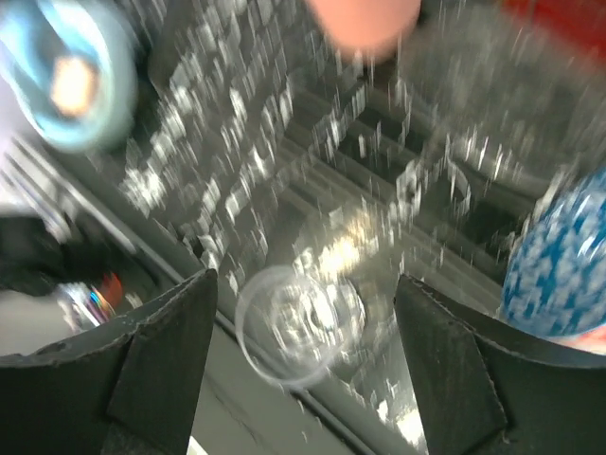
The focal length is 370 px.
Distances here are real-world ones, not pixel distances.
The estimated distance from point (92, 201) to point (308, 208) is 0.33 m.
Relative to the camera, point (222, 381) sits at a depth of 0.39 m.
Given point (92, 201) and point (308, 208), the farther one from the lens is point (92, 201).
